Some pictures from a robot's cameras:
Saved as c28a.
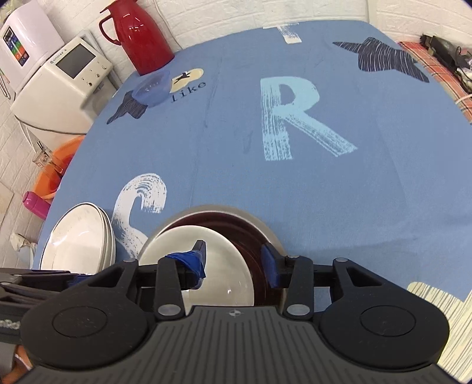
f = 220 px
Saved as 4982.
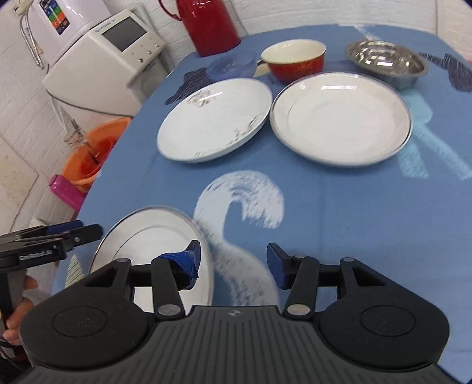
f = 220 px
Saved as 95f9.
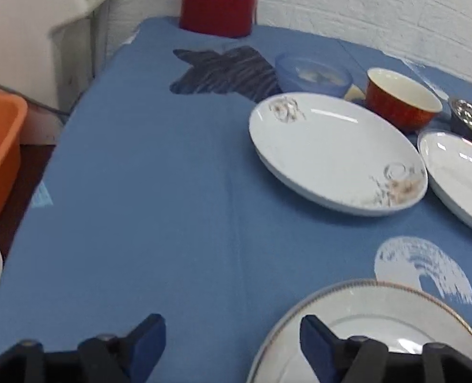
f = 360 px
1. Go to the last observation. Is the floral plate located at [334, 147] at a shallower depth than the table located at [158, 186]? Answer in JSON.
{"answer": false}
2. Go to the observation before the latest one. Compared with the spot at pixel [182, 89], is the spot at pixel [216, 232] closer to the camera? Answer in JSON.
{"answer": true}
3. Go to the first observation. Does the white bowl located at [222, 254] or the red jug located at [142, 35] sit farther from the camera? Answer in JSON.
{"answer": "red jug"}
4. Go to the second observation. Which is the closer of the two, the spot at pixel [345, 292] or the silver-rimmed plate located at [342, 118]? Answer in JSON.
{"answer": "spot at pixel [345, 292]"}
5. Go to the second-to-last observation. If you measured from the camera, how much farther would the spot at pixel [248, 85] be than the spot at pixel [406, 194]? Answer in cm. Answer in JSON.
{"answer_cm": 14.5}
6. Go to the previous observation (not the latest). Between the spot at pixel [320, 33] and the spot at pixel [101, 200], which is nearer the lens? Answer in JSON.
{"answer": "spot at pixel [101, 200]"}
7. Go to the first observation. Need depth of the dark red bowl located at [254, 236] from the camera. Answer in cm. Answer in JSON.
{"answer_cm": 16.0}
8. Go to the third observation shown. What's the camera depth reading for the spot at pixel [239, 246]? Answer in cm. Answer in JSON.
{"answer_cm": 25.6}
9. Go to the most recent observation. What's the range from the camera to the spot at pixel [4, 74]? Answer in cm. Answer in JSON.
{"answer_cm": 48.1}
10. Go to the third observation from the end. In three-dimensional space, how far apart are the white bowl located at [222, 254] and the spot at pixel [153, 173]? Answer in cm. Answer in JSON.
{"answer_cm": 21.3}
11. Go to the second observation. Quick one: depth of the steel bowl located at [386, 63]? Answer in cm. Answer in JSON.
{"answer_cm": 26.3}
